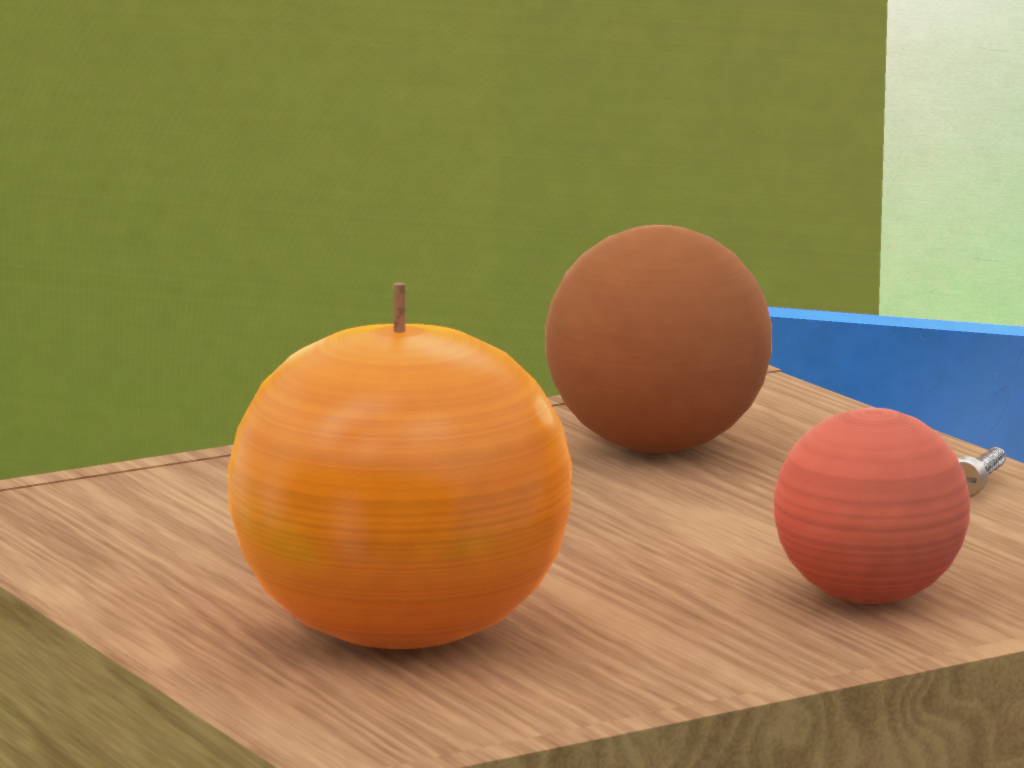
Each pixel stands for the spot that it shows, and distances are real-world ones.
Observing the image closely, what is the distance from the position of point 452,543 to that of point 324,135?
13.433ft

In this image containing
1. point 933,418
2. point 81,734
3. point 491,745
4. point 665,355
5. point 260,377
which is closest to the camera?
point 491,745

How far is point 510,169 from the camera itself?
4762mm

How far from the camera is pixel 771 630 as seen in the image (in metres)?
0.80

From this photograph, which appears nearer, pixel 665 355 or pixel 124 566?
pixel 124 566

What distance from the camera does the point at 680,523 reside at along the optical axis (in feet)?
2.89

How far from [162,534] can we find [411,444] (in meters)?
0.13

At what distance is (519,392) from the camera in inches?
30.55

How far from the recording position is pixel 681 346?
35.77 inches

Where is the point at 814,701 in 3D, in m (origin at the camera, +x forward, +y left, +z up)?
(0.764, -0.062, -0.065)

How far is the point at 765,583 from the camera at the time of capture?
0.84 metres

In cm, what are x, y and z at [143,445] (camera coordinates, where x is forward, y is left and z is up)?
(502.4, 49.3, -8.2)

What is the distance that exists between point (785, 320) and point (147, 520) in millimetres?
1075

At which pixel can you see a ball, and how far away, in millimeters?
(871,506), 798 millimeters

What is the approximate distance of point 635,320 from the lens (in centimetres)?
90.9

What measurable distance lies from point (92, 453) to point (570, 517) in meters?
4.21

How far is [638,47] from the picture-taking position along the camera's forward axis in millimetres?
4669

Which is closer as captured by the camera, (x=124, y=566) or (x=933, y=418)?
(x=124, y=566)
